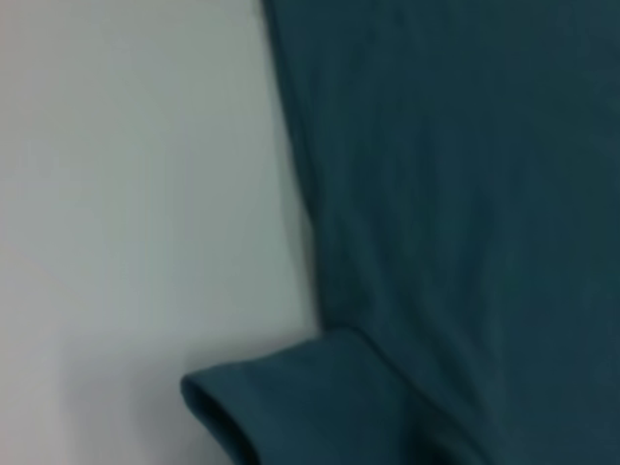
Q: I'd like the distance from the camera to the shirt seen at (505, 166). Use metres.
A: Depth: 0.379 metres.
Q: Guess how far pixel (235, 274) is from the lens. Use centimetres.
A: It's about 26.8 centimetres away.
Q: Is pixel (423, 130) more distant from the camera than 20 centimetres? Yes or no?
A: yes
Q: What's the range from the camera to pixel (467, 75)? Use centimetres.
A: Its depth is about 41.1 centimetres.
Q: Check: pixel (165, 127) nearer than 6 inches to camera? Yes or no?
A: no
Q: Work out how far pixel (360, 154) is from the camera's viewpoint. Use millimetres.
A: Roughly 333 millimetres from the viewpoint.
